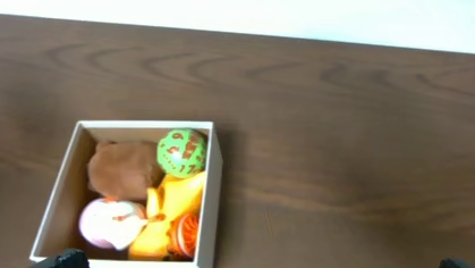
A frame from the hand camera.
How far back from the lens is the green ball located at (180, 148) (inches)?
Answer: 18.1 in
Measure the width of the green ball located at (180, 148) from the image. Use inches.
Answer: 2.4 in
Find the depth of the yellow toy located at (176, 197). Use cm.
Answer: 47.0 cm
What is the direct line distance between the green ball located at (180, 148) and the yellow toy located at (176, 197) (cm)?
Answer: 6.4 cm
